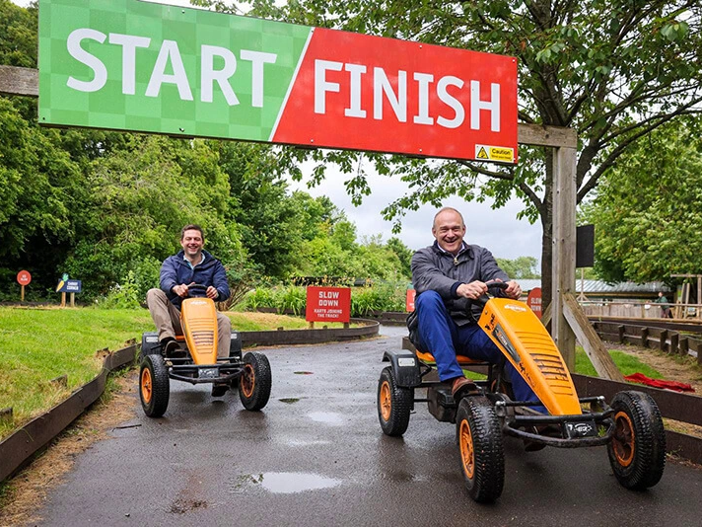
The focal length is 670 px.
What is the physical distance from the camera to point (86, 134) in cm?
3098

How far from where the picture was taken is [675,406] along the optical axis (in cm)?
460

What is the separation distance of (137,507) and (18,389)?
2505mm

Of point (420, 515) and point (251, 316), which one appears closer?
point (420, 515)

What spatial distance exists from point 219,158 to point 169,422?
32.0 metres

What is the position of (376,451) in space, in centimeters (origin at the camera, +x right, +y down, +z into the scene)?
(17, 127, 453)

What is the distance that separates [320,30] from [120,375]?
14.8 feet

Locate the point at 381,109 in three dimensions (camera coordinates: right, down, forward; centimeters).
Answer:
(28, -143, 619)

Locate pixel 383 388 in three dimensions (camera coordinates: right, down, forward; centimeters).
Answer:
(25, 97, 518)

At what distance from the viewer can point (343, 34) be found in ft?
20.2

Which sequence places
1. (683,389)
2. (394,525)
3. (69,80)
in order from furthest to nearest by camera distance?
(683,389)
(69,80)
(394,525)

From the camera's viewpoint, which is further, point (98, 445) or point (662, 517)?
point (98, 445)

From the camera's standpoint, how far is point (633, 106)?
9989 mm

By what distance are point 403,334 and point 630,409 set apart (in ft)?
44.9

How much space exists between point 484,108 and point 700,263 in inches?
1277

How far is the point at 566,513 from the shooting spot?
3.31 m

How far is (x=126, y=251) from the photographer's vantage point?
86.8 ft

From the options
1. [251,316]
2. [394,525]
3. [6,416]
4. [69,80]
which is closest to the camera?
[394,525]

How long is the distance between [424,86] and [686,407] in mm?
3595

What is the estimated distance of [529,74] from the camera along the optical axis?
9.12m

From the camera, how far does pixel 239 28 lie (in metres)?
5.91

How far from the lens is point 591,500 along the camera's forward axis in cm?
351

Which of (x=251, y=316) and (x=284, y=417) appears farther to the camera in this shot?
(x=251, y=316)
